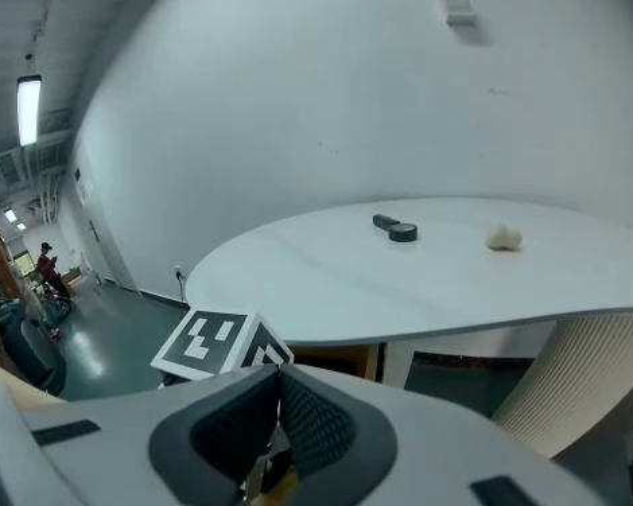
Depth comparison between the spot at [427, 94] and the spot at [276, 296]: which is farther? The spot at [427, 94] lies farther out.
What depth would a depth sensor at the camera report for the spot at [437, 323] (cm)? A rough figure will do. Close to 17 centimeters.
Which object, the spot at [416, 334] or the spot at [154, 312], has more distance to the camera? The spot at [154, 312] is the farther one.
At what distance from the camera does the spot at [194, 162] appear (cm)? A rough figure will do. That's 88 centimeters.
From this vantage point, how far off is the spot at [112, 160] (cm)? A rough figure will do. It's about 115 centimeters away.
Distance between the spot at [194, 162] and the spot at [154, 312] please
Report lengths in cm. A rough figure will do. 172 centimeters or so.
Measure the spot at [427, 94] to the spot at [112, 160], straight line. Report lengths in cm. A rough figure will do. I'd say 220 centimeters.
